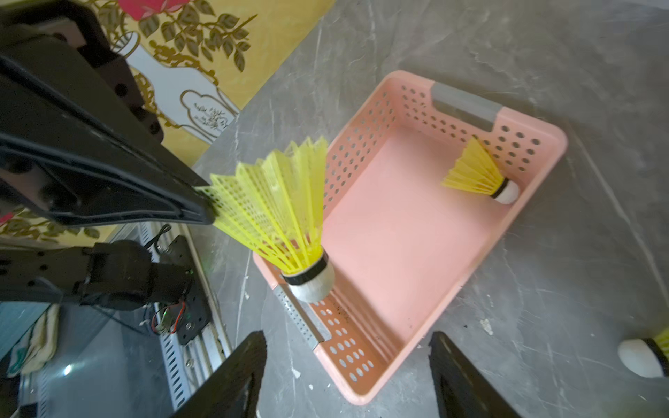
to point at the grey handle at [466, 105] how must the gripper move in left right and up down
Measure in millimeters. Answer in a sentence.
Getting the TCP in line with the grey handle at [466, 105] takes 136 mm right and 68 mm up.
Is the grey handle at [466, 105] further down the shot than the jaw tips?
No.
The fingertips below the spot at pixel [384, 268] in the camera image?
Yes.
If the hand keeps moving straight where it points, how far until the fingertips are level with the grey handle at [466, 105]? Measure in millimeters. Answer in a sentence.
Depth-wise, along the approach, the grey handle at [466, 105] lies in front of the fingers by 224 mm.
